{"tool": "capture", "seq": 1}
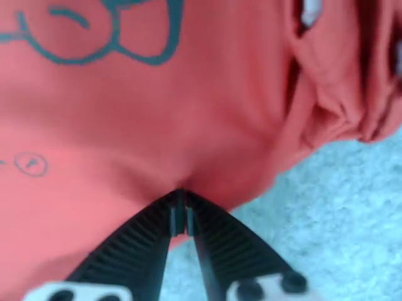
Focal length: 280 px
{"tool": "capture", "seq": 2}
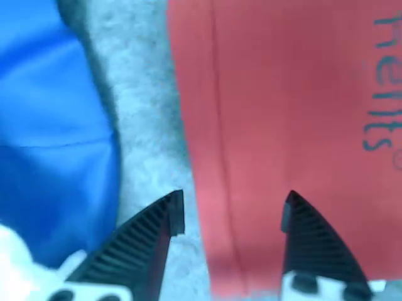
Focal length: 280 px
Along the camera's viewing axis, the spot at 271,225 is 15.1 cm out.
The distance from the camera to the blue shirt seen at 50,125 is 12.5 cm.
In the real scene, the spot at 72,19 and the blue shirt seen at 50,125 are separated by 4.6 cm, point to point.
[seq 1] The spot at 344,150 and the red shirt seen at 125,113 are 9.0 cm apart.
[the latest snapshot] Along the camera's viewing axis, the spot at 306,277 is 7.9 cm out.
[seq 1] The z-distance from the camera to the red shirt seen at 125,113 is 9.8 cm.
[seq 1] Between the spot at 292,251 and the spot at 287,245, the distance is 0.6 cm.
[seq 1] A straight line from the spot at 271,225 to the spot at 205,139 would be 6.3 cm long.
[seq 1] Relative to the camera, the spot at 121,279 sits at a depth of 8.1 cm.
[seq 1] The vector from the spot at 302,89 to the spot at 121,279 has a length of 8.3 cm.
